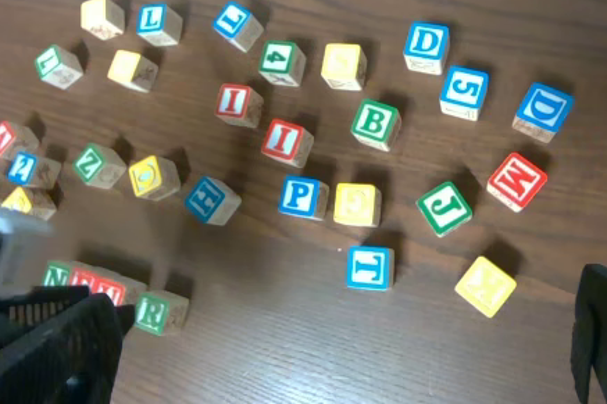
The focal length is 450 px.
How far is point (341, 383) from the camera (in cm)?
34.5
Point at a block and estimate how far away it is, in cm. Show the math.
Location: (517, 182)
Opposite edges: (501, 200), (531, 164)
Apparent size = √((531 − 501)² + (200 − 164)²) = 47 px
Real size ≈ 3.3 cm
Depth = focal length × real size ÷ apparent size = 450 × 3.3 ÷ 47 = 31.6 cm
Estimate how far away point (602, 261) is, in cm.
31.6
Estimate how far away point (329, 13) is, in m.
0.425
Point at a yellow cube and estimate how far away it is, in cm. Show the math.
Location: (485, 286)
Opposite edges: (467, 272), (504, 301)
Apparent size = √((504 − 467)² + (301 − 272)²) = 47 px
Real size ≈ 3.0 cm
Depth = focal length × real size ÷ apparent size = 450 × 3.0 ÷ 47 = 28.7 cm
